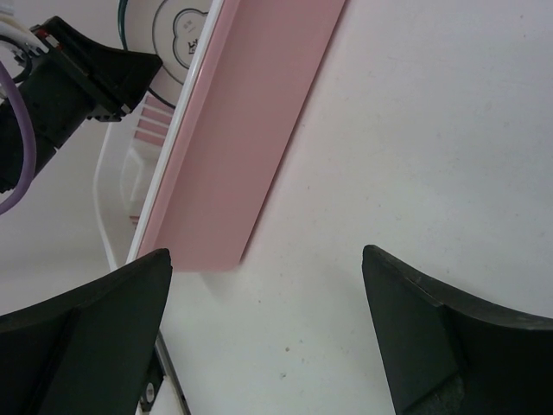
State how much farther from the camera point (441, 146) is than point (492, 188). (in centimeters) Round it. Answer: 3 cm
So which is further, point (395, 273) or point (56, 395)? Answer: point (395, 273)
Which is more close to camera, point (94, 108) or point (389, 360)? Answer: point (389, 360)
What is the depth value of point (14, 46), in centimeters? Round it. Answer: 30 cm
